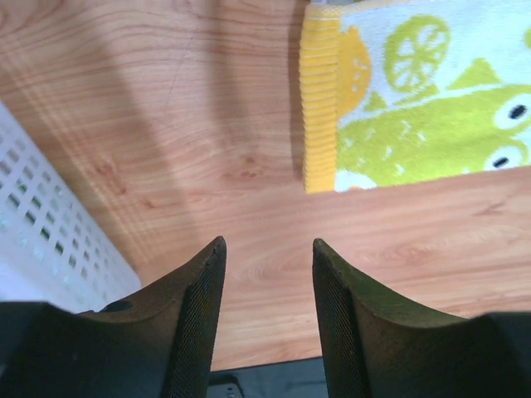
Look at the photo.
remaining fingertip advance to the towel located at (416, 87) - 0.083m.
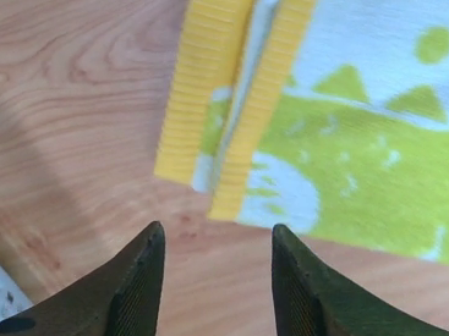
remaining fingertip advance to the towel located at (417, 116) - 0.069m.
